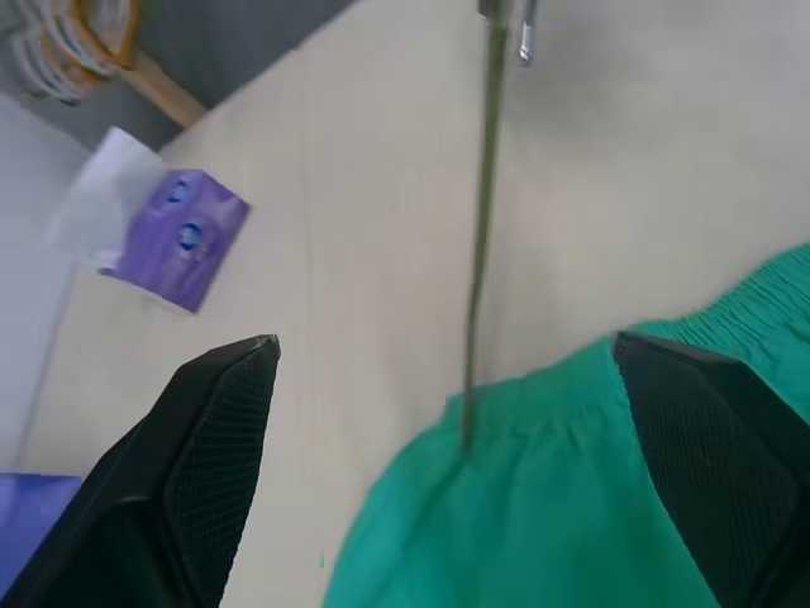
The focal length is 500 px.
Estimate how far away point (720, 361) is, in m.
0.077
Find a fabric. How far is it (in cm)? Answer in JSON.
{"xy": [549, 516], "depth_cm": 20.4}
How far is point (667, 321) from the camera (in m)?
0.223
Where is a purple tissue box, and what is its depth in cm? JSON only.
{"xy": [184, 231], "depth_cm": 42.8}
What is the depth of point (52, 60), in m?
0.466
